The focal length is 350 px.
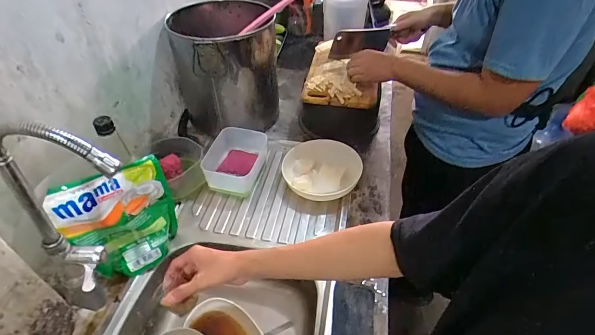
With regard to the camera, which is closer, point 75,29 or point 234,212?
point 75,29

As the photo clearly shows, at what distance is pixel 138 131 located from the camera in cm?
82.0

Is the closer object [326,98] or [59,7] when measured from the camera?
[59,7]

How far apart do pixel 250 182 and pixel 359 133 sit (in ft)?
1.424

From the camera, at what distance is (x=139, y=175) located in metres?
0.593

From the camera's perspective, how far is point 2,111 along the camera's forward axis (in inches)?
19.80

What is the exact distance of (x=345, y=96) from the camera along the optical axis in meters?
0.809

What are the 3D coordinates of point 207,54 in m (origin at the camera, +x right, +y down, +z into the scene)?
(-0.206, -0.258, 0.801)

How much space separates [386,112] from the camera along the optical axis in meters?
1.011

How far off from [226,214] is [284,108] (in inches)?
16.88

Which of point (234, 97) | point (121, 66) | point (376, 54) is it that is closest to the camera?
point (121, 66)

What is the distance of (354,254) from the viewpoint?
1.583 ft

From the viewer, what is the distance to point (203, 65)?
0.838 meters

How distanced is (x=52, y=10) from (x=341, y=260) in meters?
0.591

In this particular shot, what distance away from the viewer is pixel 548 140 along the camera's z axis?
5.048ft

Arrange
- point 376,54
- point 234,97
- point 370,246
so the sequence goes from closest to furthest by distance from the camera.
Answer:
point 370,246, point 376,54, point 234,97

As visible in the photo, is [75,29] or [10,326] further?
[75,29]

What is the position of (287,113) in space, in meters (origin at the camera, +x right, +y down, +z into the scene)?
(-0.031, -0.166, 1.092)

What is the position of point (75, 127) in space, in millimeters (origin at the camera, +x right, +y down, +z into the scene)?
(-399, -72, 631)

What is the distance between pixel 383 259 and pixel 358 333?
18.6 cm

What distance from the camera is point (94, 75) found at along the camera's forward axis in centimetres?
67.2

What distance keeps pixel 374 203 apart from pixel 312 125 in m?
0.323

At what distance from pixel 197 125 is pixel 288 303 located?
56.7 cm
